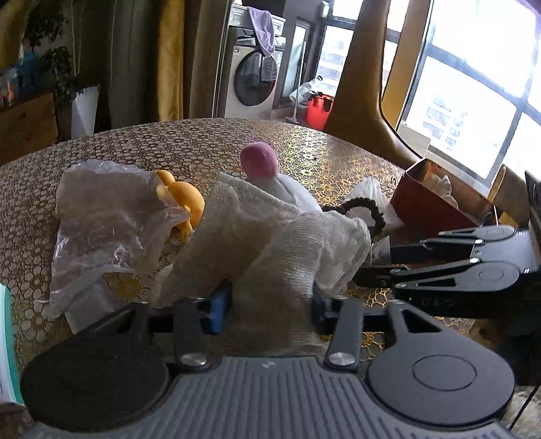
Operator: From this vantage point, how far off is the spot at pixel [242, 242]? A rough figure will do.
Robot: 134 mm.
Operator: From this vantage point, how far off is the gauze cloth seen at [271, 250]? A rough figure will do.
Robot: 123 mm.
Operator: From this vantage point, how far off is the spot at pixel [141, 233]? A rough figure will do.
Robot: 207 mm.
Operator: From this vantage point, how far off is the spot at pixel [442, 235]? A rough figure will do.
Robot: 194 mm.
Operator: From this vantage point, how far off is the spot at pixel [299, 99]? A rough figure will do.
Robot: 2295 mm.
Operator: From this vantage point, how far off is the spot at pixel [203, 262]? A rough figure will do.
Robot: 136 mm.
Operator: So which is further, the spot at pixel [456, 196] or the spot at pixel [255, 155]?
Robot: It's the spot at pixel [456, 196].
